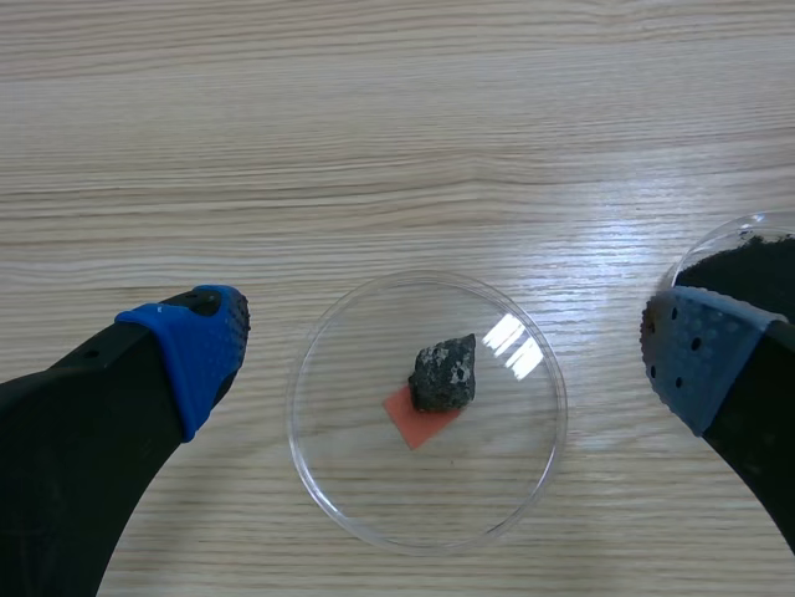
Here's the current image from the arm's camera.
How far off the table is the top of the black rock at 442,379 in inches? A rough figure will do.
Its top is 1 inch up.

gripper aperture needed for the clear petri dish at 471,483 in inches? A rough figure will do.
Around 4 inches across.

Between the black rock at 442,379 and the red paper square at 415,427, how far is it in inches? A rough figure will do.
About 1 inch.

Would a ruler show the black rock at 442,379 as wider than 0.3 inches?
Yes

